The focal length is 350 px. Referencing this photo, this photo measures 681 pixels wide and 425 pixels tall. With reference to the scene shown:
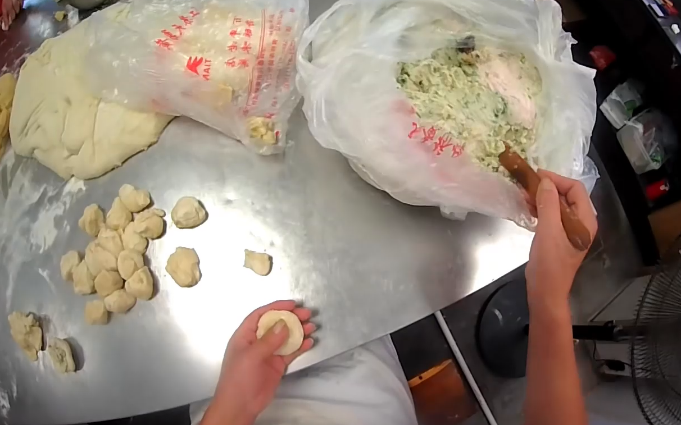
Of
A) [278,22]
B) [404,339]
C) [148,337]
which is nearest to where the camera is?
[148,337]

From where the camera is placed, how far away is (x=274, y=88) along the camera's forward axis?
19.65 inches

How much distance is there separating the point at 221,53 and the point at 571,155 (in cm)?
52.2

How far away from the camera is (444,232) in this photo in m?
0.478

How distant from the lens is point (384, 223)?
0.481m

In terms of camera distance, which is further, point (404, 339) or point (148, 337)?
point (404, 339)

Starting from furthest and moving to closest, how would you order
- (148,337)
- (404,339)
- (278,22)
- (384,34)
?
(404,339)
(278,22)
(148,337)
(384,34)

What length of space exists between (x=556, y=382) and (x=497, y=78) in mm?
395

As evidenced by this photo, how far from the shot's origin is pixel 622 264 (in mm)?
1343

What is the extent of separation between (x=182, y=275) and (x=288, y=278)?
0.146m

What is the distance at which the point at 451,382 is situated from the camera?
0.587 m

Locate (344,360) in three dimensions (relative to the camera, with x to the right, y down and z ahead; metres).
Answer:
(-0.002, 0.249, 0.546)

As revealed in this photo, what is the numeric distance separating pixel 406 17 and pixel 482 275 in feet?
1.210

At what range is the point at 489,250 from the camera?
47.3cm

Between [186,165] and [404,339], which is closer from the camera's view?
[186,165]

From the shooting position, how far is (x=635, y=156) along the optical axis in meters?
1.273

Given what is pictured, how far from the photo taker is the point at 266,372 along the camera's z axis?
37.1 centimetres

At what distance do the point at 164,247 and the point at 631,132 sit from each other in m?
1.936

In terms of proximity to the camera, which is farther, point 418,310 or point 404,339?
point 404,339

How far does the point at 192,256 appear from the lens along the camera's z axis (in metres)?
0.454

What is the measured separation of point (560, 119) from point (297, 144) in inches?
14.80

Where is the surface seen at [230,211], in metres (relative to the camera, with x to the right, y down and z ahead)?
(-0.158, 0.000, 0.476)

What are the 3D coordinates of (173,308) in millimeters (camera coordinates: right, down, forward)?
(-235, 134, 428)
